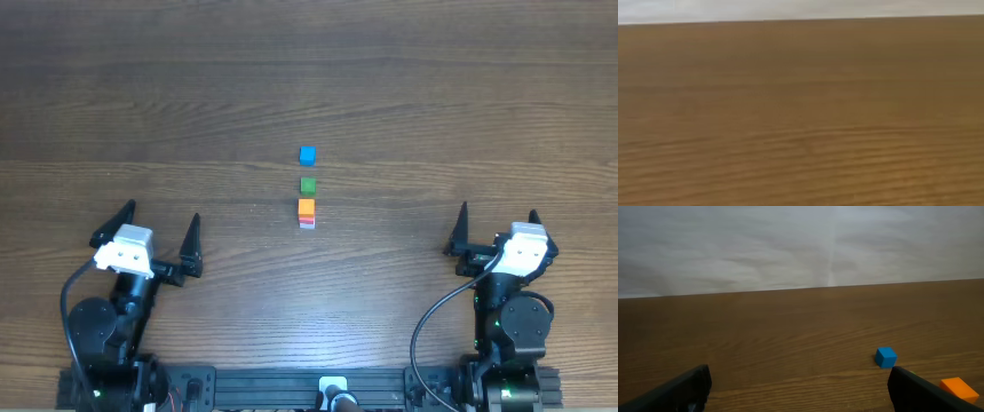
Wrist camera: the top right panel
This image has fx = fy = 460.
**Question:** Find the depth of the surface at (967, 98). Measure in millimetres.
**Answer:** 536 mm

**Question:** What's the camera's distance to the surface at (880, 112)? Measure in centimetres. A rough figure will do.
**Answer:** 49 cm

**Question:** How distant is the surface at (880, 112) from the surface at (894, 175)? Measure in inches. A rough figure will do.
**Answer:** 4 in

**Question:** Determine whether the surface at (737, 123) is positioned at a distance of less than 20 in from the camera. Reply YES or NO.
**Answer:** YES

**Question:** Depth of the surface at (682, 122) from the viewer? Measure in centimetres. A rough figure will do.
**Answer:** 43 cm

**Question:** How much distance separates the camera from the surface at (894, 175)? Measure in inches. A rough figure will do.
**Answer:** 16 in

